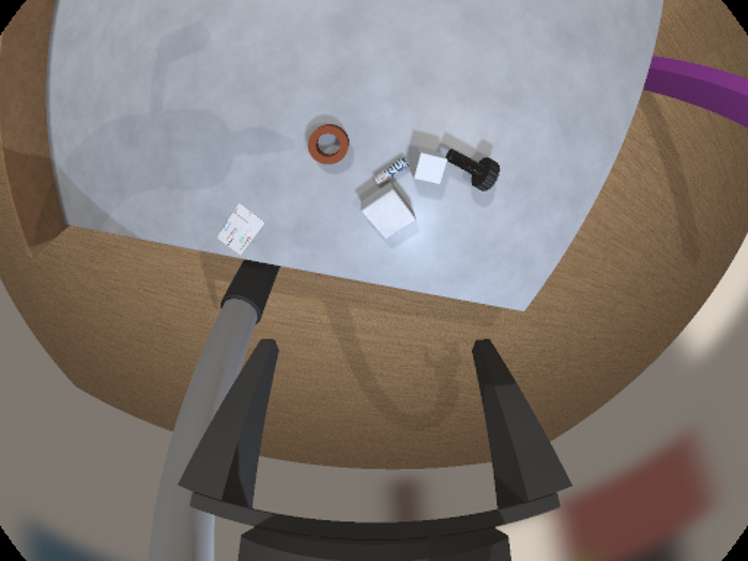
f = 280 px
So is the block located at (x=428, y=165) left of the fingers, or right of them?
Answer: right
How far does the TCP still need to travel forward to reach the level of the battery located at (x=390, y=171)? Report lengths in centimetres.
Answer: approx. 29.4 cm
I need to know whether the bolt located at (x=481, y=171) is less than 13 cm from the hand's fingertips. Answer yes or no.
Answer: no
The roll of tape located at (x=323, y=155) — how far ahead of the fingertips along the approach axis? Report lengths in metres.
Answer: approx. 0.290 m
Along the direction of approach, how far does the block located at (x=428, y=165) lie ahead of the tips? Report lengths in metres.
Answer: approx. 0.273 m
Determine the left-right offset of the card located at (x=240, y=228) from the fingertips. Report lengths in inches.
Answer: left 8.8 in
